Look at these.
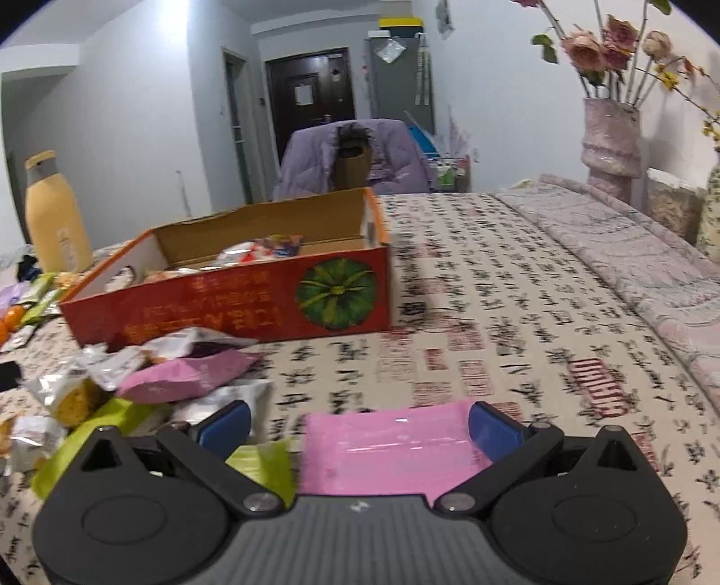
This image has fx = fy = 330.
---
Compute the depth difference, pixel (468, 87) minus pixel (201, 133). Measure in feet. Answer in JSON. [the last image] {"answer_ft": -2.5}
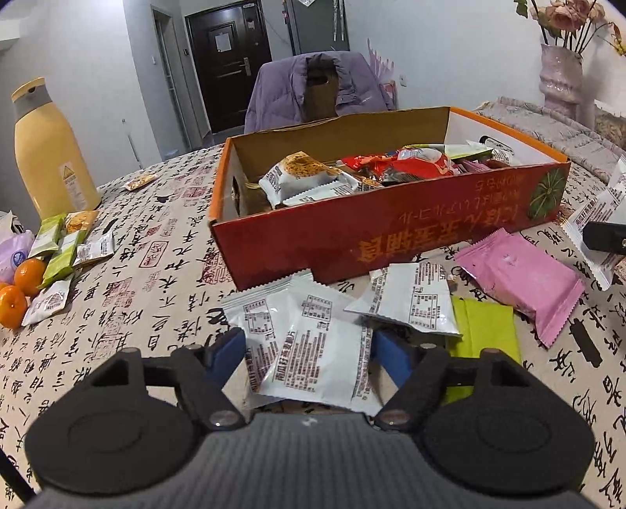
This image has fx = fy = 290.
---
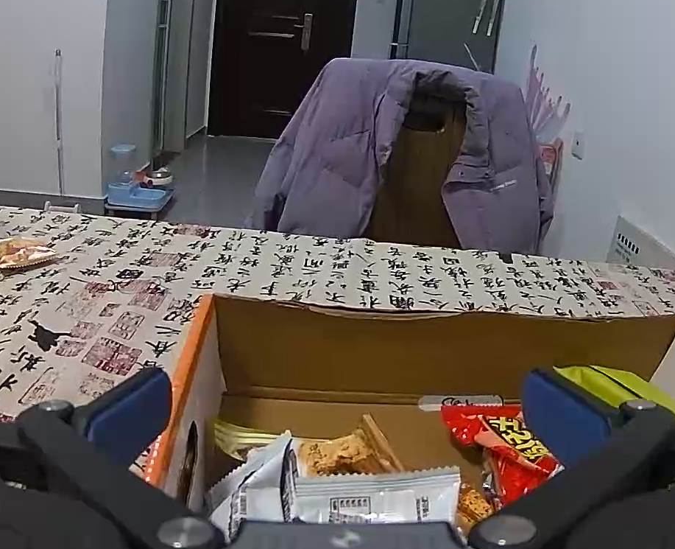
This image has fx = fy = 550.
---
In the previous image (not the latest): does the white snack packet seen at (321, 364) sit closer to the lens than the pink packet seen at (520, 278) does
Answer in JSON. {"answer": true}
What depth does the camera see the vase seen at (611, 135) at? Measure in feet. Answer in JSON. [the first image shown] {"answer_ft": 1.3}
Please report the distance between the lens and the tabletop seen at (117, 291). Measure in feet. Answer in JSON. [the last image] {"answer_ft": 1.4}
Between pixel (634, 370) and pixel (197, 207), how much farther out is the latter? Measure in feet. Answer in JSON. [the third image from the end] {"answer_ft": 7.7}
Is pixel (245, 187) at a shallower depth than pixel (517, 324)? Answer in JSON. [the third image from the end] {"answer": false}
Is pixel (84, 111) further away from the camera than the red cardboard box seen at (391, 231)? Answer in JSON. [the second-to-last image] {"answer": true}
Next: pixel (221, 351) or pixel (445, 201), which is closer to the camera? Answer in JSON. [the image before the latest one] {"answer": "pixel (221, 351)"}
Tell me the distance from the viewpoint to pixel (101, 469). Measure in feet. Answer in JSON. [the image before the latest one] {"answer_ft": 0.1}
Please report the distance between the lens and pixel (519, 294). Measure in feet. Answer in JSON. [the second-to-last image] {"answer_ft": 0.5}
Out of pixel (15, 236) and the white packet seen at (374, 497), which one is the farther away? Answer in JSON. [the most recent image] {"answer": "pixel (15, 236)"}
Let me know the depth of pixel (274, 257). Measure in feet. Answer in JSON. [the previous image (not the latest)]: {"answer_ft": 0.6}
